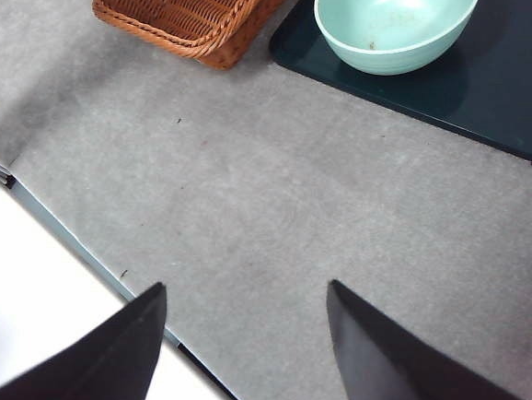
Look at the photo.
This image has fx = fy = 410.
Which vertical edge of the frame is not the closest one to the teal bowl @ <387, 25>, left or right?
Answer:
left
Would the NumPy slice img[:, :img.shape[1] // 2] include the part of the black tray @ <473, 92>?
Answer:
no
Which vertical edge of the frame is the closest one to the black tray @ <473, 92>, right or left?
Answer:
right
